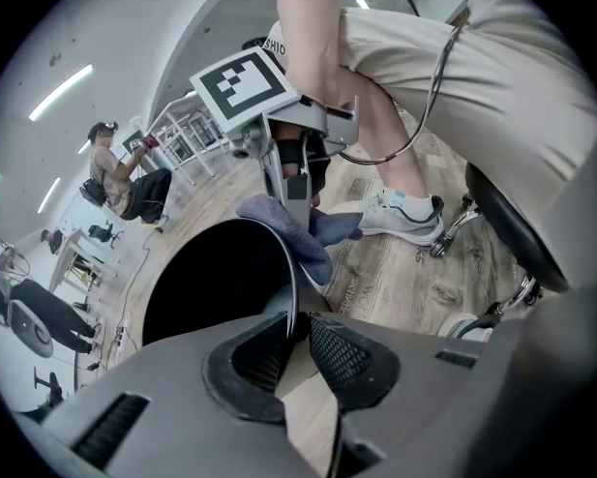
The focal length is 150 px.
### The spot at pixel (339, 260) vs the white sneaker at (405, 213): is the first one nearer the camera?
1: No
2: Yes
1

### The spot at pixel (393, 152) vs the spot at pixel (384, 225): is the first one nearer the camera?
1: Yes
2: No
1

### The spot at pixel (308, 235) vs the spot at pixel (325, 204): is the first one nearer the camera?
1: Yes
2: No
1

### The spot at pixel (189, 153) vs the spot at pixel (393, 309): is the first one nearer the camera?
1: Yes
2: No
2

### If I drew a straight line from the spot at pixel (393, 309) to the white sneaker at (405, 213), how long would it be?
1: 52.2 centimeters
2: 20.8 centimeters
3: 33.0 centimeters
2

